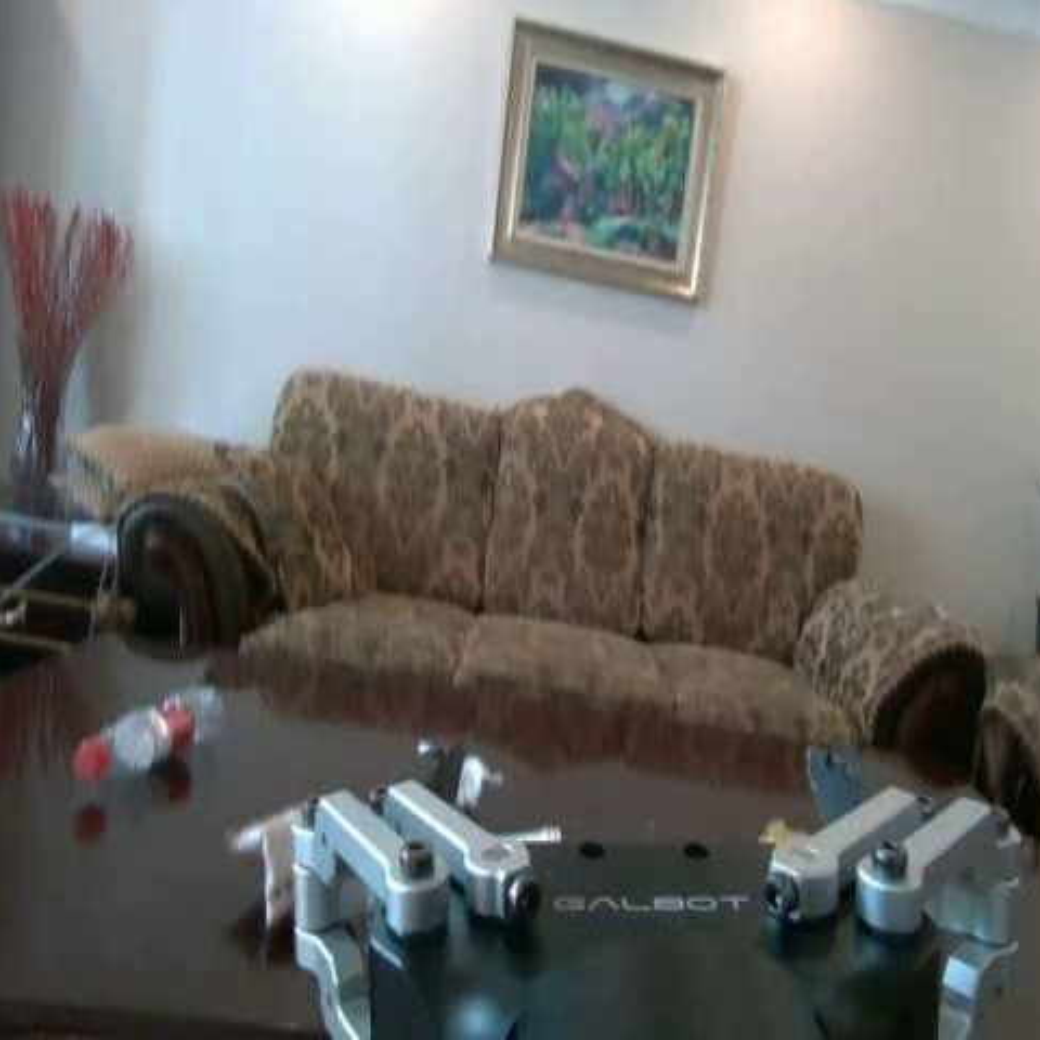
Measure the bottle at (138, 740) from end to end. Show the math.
Actual span: about 20.1 cm
Endpoints: (74, 774), (220, 698)
Apparent span = sqrt((220 - 74)^2 + (774 - 698)^2) = 165 px
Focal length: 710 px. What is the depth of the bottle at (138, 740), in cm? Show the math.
Depth = focal length * actual span / apparent span = 710 * 20.1 / 165 = 86.5 cm
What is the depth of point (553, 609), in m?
2.444
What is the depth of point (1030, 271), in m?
2.905
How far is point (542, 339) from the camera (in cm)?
279.0
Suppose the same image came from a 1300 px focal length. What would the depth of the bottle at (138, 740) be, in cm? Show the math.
Depth = focal length * actual span / apparent span = 1300 * 20.1 / 165 = 158.4 cm
